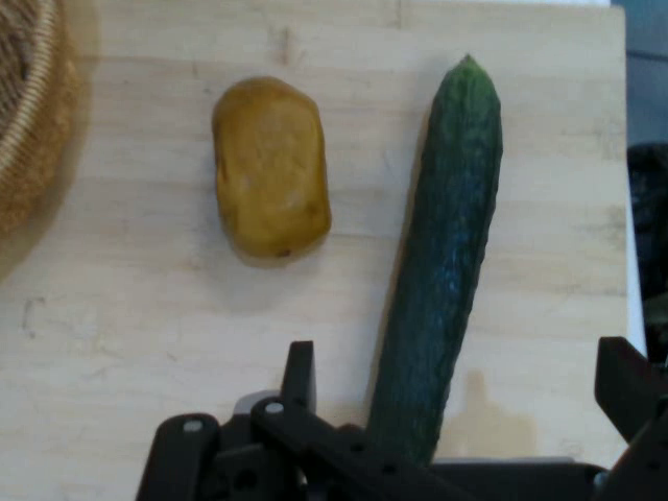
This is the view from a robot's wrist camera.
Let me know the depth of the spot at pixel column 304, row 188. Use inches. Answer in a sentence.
In camera coordinates, the spot at pixel column 304, row 188 has a depth of 11.7 in.
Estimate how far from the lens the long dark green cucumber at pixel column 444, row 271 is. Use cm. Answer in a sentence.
The range from the camera to the long dark green cucumber at pixel column 444, row 271 is 29.8 cm.
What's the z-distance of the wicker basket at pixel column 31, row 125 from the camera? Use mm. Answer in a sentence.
In camera coordinates, the wicker basket at pixel column 31, row 125 has a depth of 284 mm.
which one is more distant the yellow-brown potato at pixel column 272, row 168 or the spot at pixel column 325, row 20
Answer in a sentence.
As for the yellow-brown potato at pixel column 272, row 168 and the spot at pixel column 325, row 20, the farther away is the spot at pixel column 325, row 20.
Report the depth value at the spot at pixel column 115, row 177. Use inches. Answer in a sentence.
The camera sees the spot at pixel column 115, row 177 at a depth of 13.9 in.
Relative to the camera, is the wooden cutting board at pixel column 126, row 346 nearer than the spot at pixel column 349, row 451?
no
